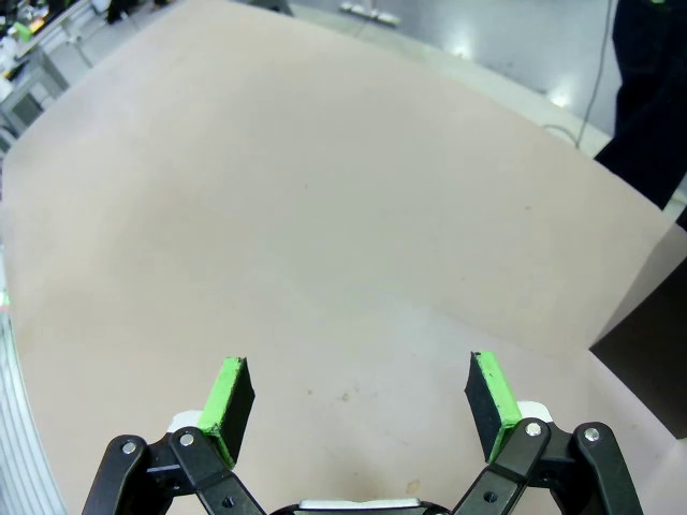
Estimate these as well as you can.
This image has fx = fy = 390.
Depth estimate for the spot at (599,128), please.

Around 1.437 m.

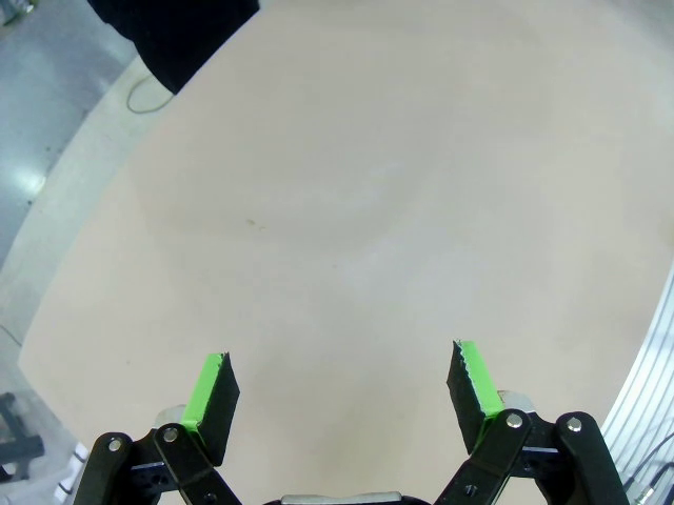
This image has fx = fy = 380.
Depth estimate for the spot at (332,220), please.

Around 0.364 m.

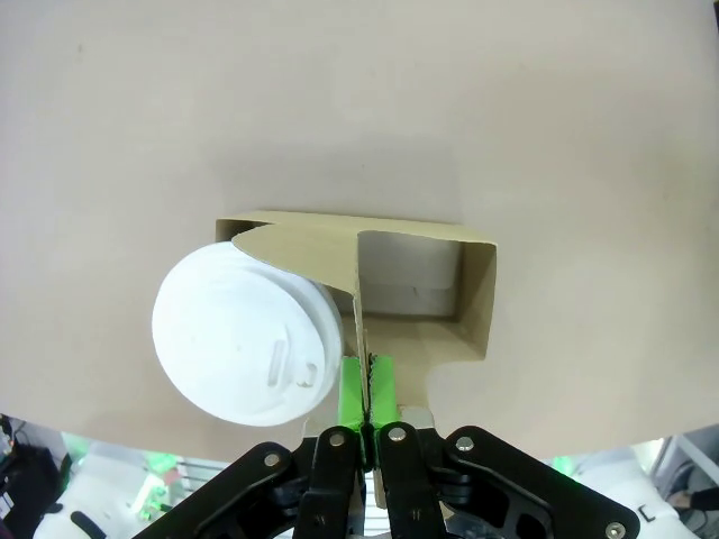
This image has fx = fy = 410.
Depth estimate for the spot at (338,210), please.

Around 0.333 m.

